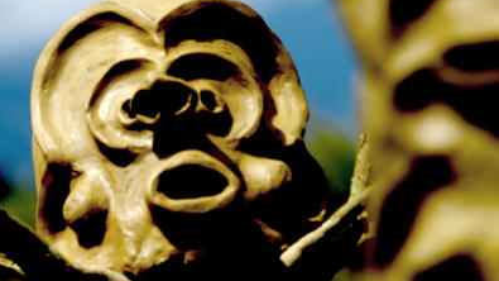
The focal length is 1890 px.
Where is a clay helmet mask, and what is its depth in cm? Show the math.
Location: (168, 127)
Opposite edges: (97, 5), (277, 251)
Apparent size = √((277 − 97)² + (251 − 5)²) = 305 px
Real size ≈ 41.0 cm
Depth = focal length × real size ÷ apparent size = 1890 × 41.0 ÷ 305 = 254.1 cm
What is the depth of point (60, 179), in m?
2.570
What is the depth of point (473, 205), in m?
1.732
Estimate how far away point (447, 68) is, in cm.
173.2
